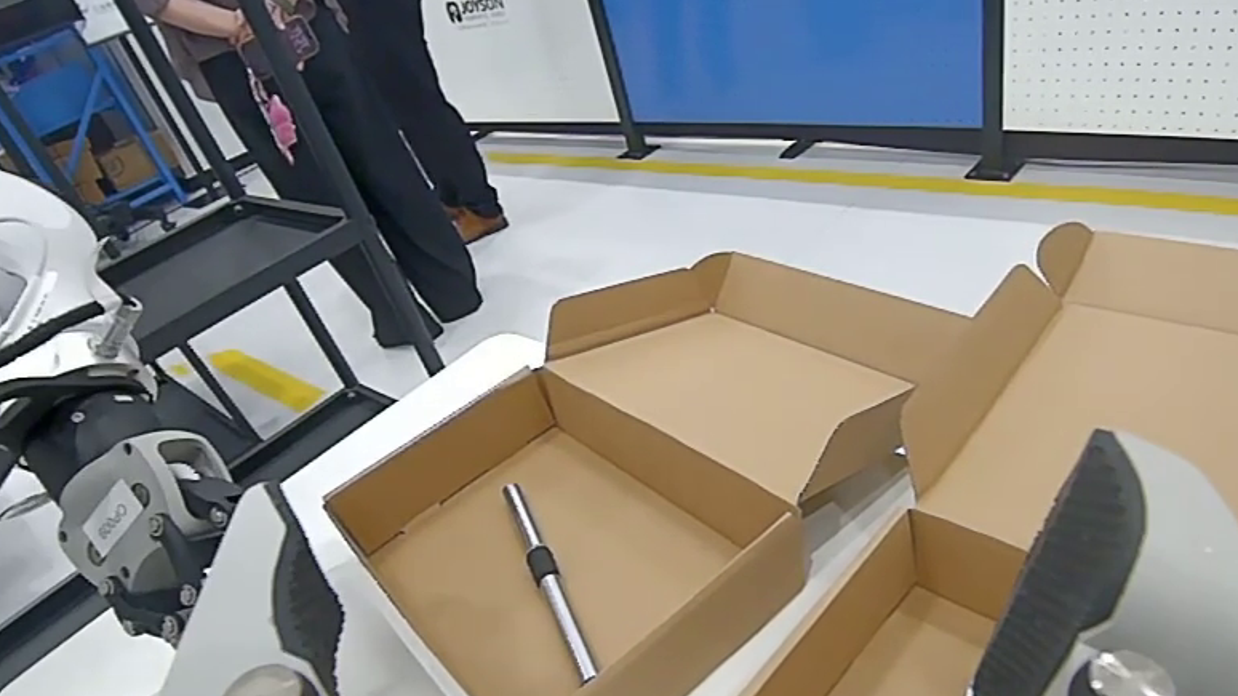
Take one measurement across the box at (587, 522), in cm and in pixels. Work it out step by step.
Physical span ≈ 21.6 cm
Endpoints: (438, 658), (677, 441)
Span in pixels = √((677 - 438)² + (658 - 441)²) = 323 px
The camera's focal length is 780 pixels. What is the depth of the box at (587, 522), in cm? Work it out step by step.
Depth = focal length × physical span / span in pixels = 780 × 21.6 / 323 = 52.2 cm
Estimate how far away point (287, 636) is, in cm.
8.7
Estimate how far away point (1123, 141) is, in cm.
187.6
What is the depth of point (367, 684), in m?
0.51
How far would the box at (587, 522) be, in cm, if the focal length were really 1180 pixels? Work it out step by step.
Depth = focal length × physical span / span in pixels = 1180 × 21.6 / 323 = 78.9 cm
